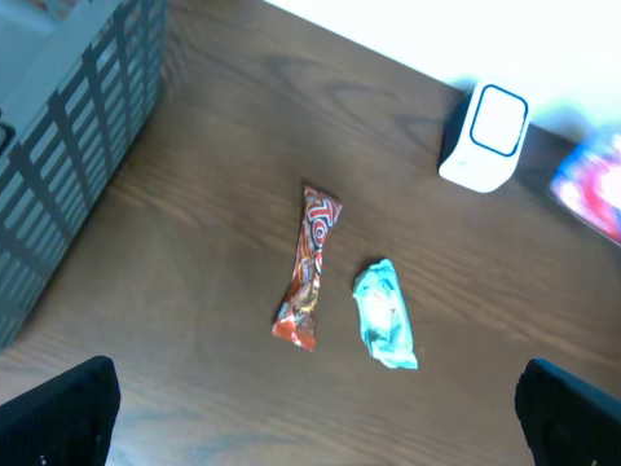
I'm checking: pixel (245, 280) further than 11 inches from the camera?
yes
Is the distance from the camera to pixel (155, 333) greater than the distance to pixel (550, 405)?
yes
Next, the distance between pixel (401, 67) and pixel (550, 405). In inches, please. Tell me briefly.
Approximately 24.6 inches.
